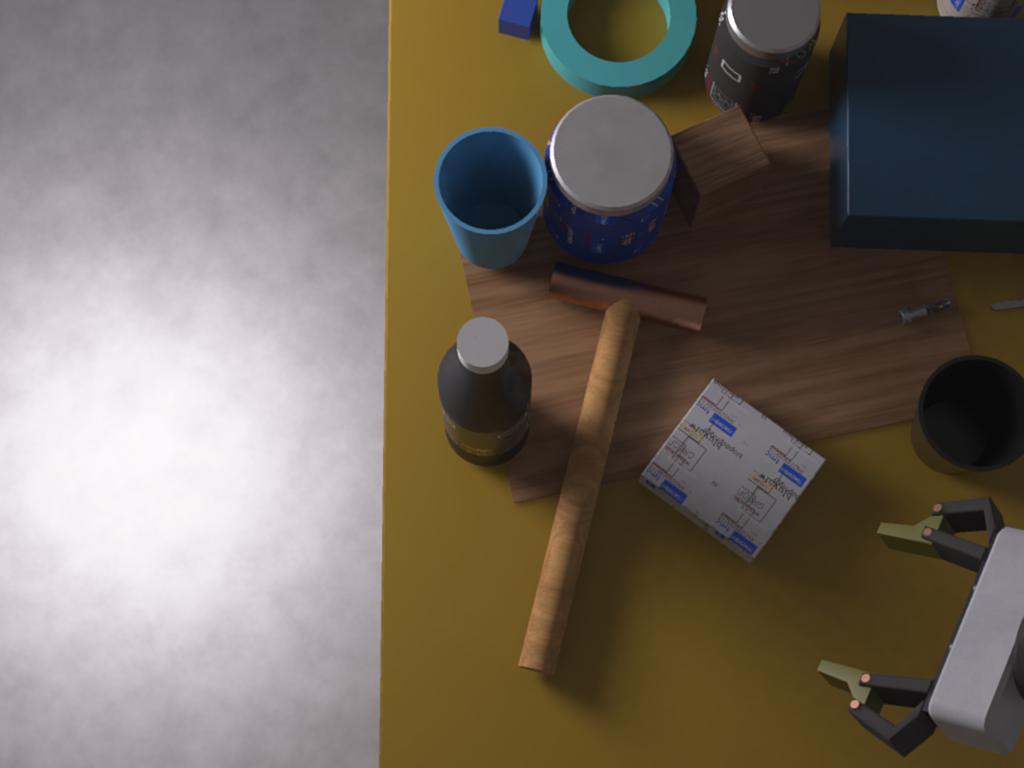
How much distance separates the camera from the cube at (518, 18)? A rough figure will do. Tell me briefly. Looks like 131 centimetres.
What is the distance between the camera and the jar at (761, 54)? A rough figure will do. Tell me briefly. 120 centimetres or so.
How far is the hammer at (593, 434) from where the picture was taken? A rough figure will do. Tell me briefly. It's about 123 centimetres away.
How far into the scene is the bolt at (922, 311), counting from the camera? A rough figure will do. Tell me briefly. It's about 127 centimetres away.
Please compare the point at (179, 742) and the point at (762, 705) and say which is nearer to the camera. Tell me briefly. The point at (762, 705) is nearer.
farther from camera: the point at (287, 32) or the point at (765, 420)? Tell me briefly. Probably the point at (287, 32).
Depth estimate for the point at (473, 293), please. A rough figure will do. Tell me briefly. Looks like 128 centimetres.
